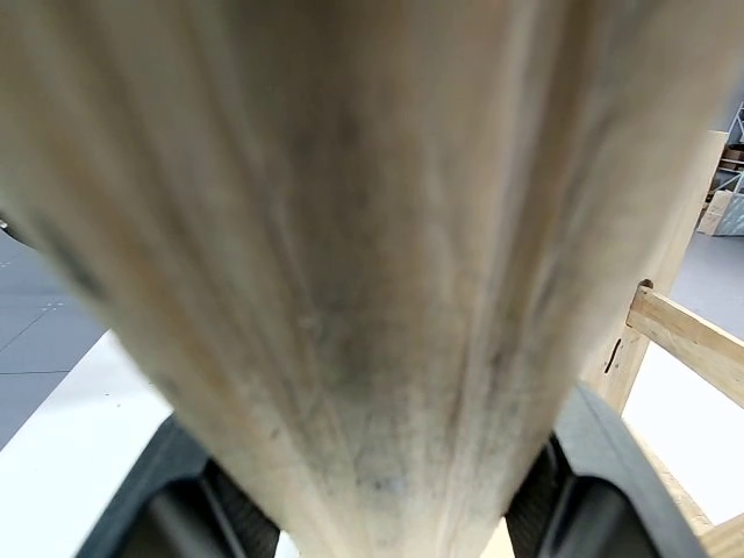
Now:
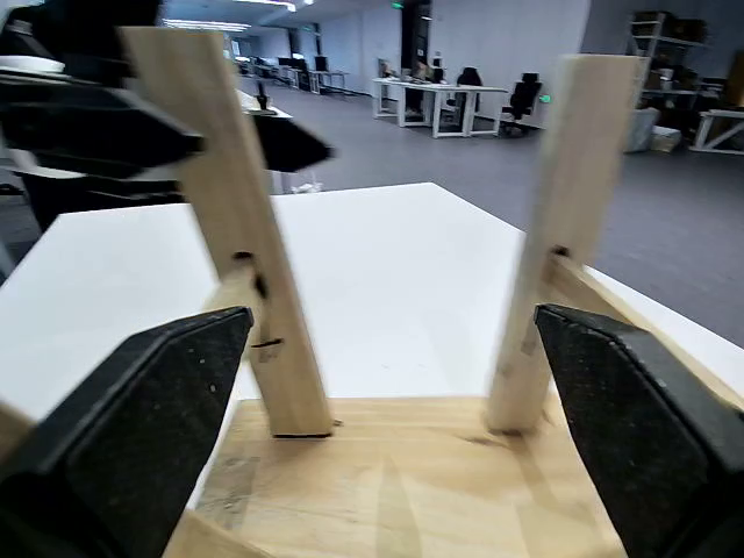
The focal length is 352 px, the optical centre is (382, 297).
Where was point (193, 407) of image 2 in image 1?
on the gripper
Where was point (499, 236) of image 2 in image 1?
hidden
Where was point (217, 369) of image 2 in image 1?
on the gripper
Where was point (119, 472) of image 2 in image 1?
on the gripper
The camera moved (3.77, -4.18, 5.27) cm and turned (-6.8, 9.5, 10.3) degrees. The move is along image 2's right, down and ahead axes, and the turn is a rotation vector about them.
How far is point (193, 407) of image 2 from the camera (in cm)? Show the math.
Match in image 1: it moves with the camera, so can't triangulate
Estimated depth ≈ 7.3 cm
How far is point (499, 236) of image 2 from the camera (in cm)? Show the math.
Match in image 1: hidden, so can't triangulate
Estimated depth ≈ 56.2 cm
